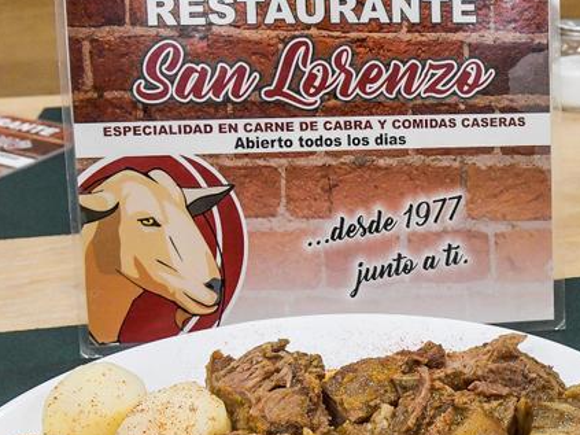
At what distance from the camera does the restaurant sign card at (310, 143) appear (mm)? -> 554 mm
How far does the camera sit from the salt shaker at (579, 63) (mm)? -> 855 mm
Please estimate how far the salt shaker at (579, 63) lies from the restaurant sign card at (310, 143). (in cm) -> 34.9 cm
